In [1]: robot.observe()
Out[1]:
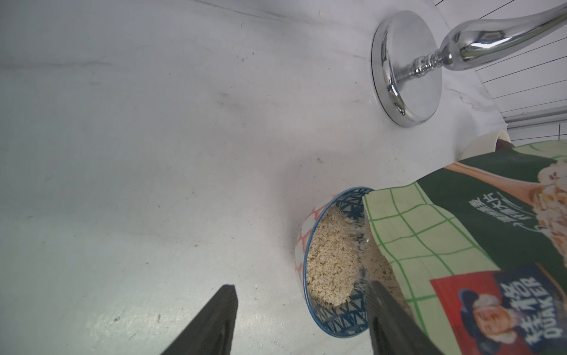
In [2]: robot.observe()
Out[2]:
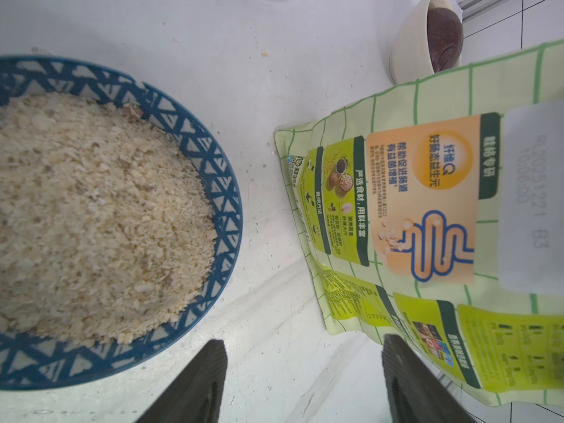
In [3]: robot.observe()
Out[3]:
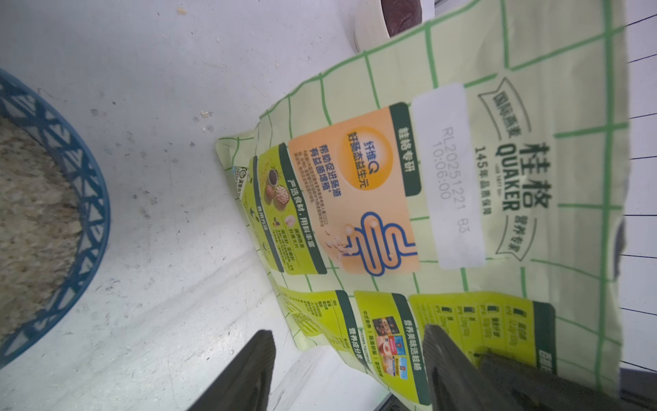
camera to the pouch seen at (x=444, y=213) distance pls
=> 8.9 cm
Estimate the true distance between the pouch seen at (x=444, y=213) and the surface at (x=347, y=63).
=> 7.0 cm
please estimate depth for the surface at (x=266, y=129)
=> 12.9 cm
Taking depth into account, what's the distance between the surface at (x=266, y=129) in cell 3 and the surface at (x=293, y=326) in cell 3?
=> 18.2 cm
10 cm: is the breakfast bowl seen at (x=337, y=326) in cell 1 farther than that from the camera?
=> Yep
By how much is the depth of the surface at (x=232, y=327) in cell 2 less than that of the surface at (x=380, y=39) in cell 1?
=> 6.9 cm
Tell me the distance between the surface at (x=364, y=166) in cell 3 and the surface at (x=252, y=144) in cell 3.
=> 8.1 cm
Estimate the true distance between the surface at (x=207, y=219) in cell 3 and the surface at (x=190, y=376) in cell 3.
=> 10.8 cm
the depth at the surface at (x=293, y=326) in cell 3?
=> 22.9 cm
